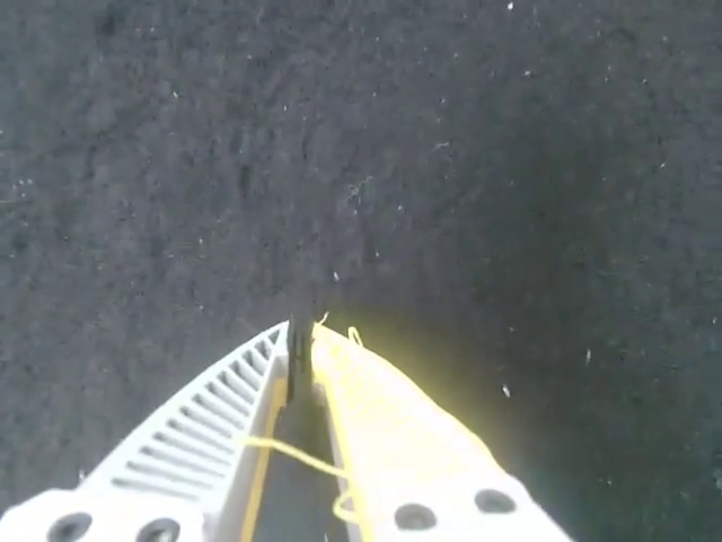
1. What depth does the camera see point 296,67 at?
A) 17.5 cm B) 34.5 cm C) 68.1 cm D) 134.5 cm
A) 17.5 cm
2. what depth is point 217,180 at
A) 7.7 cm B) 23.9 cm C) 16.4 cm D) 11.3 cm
C) 16.4 cm
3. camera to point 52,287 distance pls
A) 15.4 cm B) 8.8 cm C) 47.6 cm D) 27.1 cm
A) 15.4 cm
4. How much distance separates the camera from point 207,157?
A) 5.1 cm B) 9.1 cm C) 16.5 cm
C) 16.5 cm
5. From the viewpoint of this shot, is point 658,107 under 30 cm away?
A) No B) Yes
B) Yes
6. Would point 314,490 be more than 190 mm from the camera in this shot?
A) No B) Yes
A) No
